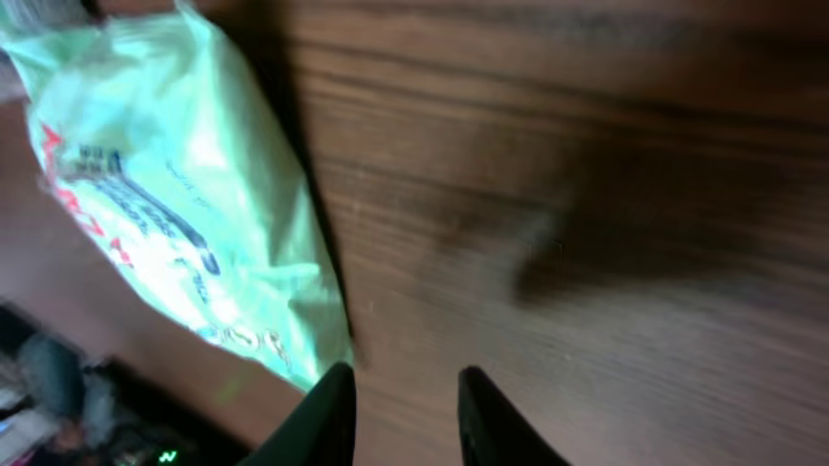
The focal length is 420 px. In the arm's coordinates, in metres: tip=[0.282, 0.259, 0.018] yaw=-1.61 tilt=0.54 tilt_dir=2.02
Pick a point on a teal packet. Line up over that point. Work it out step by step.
Teal packet: at (171, 167)
Where the gripper would land: (458, 304)
Gap right in the picture ≈ -0.061 m
Gap up in the picture ≈ 0.039 m
Picture right, in the arm's axes = (cos(yaw), sin(yaw)) = (cos(-1.61), sin(-1.61)) = (-0.039, -0.999)
Picture up, in the arm's axes = (-sin(yaw), cos(yaw)) = (0.999, -0.039)
Move = gap right × picture right + gap up × picture up = -0.061 × (-0.039, -0.999) + 0.039 × (0.999, -0.039) = (0.041, 0.059) m
Target = tip + move = (0.282, 0.259) + (0.041, 0.059) = (0.323, 0.318) m
Distance to move = √(0.041² + 0.059²) = 0.072 m
Lined up before moving (within 0.02 m)? 0.072 ≥ 0.02, so no
